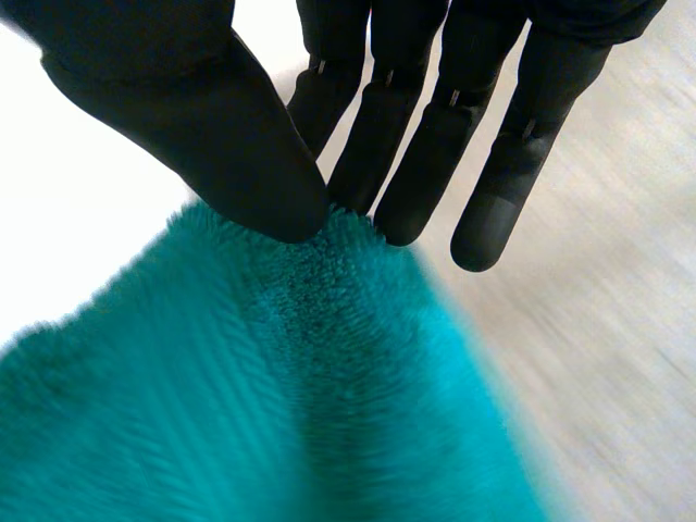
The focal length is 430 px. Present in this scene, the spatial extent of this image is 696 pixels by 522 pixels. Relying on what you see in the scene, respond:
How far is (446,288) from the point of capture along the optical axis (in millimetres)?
592

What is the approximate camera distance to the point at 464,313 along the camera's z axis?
572mm

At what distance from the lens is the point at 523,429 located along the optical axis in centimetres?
49.7

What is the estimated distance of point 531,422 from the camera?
49.9 centimetres

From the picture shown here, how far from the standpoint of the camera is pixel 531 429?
497mm

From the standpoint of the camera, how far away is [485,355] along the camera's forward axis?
544 millimetres
